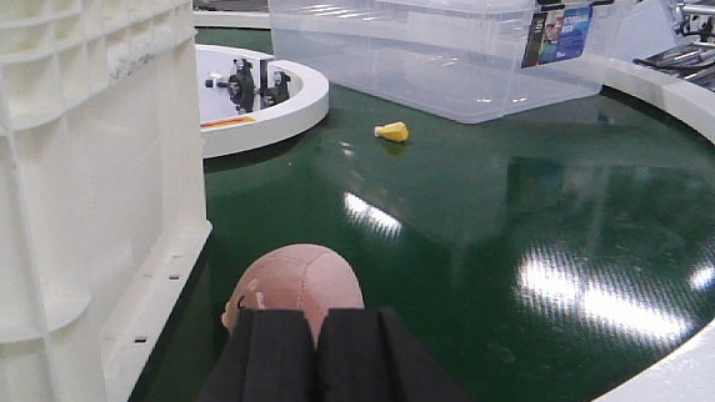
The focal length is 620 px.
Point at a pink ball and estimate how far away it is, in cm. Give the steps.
Location: (296, 277)
Edges: (239, 282), (363, 301)
Apparent size = √((363 - 239)² + (301 - 282)²) = 125 px
Real size ≈ 7.4 cm
Depth = focal length × real size / apparent size = 620 × 7.4 / 125 = 36.7 cm
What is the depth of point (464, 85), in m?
0.853
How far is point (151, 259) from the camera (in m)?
0.459
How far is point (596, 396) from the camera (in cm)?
35.7
